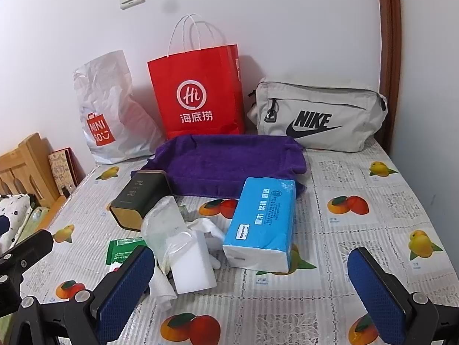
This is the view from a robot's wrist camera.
> In photo terms, if a rope tied to the white Miniso plastic bag at (120, 131) is pulled rightwards, does the white Miniso plastic bag at (120, 131) move away from the centre or toward the centre?
toward the centre
> If someone subtracted the length of the white Miniso plastic bag at (120, 131) from the length of the blue tissue pack and got a negative number, did they make an error?
no
> If the white Miniso plastic bag at (120, 131) and the blue tissue pack were each packed in a box cut exactly to size, which box would the white Miniso plastic bag at (120, 131) go into, the smaller box or the bigger box?
the bigger box
